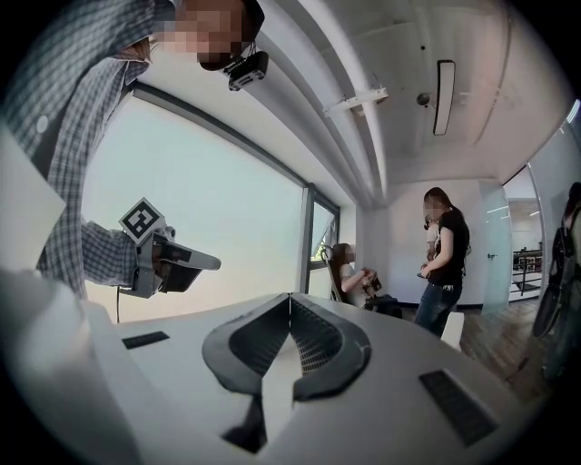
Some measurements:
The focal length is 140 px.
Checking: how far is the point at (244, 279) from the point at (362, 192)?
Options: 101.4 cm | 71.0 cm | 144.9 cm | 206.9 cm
206.9 cm
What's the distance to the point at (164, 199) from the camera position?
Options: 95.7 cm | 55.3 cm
55.3 cm
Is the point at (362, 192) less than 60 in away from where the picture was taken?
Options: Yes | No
No
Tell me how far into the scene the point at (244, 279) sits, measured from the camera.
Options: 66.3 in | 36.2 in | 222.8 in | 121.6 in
36.2 in
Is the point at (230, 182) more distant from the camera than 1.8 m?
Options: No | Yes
No
